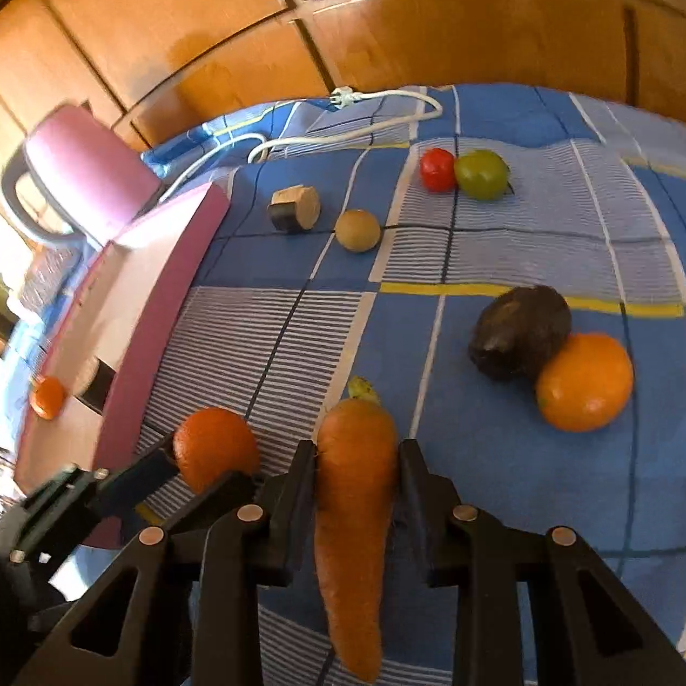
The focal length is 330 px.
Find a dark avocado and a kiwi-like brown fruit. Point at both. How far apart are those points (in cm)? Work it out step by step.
Dark avocado: at (522, 333), depth ≈ 10.1 cm
Kiwi-like brown fruit: at (358, 230), depth ≈ 17.7 cm
Difference in the image plane ≈ 8.4 cm
Depth difference = 17.7 − 10.1 = 7.6 cm
Total distance = √(difference in the image plane² + depth difference²) = √(8.4² + 7.6²) = 11.3 cm
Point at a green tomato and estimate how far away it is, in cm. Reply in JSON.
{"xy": [482, 174], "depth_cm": 16.2}
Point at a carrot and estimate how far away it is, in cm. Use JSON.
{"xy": [354, 513], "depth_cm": 9.9}
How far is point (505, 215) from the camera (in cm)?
16.8
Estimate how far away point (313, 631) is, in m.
0.095
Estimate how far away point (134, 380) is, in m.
0.169
